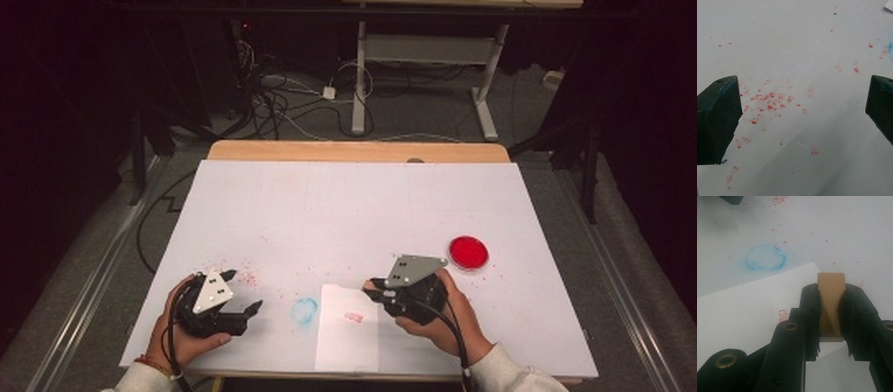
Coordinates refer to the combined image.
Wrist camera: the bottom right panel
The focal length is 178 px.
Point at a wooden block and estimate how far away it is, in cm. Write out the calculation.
Location: (831, 303)
Opposite edges: (831, 273), (831, 341)
Size in pixels = 341 - 273 = 68 px
Actual size ≈ 3.8 cm
Distance = focal length × actual size / size in pixels = 178 × 3.8 / 68 = 9.9 cm
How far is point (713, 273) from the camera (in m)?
0.199
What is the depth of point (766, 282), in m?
0.200
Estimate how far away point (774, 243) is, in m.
0.233
